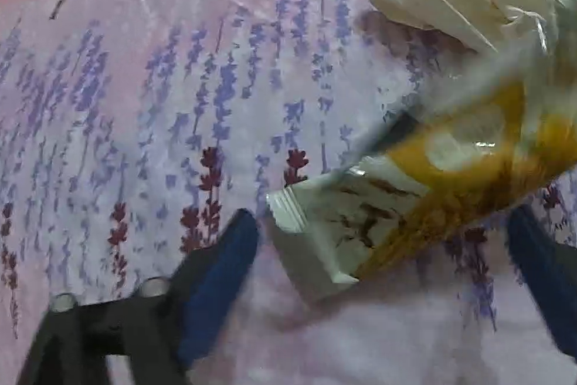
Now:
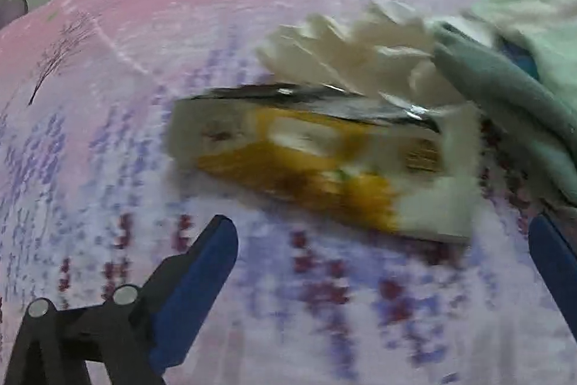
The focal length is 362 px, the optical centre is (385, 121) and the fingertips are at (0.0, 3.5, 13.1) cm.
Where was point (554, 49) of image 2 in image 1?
out of view
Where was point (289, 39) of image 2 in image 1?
out of view
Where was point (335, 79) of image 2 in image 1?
[469, 30]
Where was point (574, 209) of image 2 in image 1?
out of view
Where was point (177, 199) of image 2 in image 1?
[285, 132]
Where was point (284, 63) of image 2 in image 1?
[411, 4]
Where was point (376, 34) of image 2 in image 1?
out of view
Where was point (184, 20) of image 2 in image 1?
out of view
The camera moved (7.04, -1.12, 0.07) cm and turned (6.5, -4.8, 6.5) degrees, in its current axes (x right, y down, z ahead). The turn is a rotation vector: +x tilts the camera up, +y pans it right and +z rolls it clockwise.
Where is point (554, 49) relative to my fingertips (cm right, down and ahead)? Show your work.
In image 1: out of view, so can't triangulate
Depth ≈ 16.3 cm
Right of the camera ≈ 8.4 cm
Down from the camera ≈ -3.6 cm
Offset = (right, down, depth) - fingertips = (8.4, -3.6, 16.3) - (0.0, 3.5, 13.1) = (8.4, -7.1, 3.2) cm
Between the fingers? no
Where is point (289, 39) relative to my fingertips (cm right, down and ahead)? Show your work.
In image 1: out of view, so can't triangulate
Depth ≈ 17.2 cm
Right of the camera ≈ -4.7 cm
Down from the camera ≈ -4.1 cm
Offset = (right, down, depth) - fingertips = (-4.7, -4.1, 17.2) - (0.0, 3.5, 13.1) = (-4.7, -7.6, 4.1) cm
Between the fingers? no
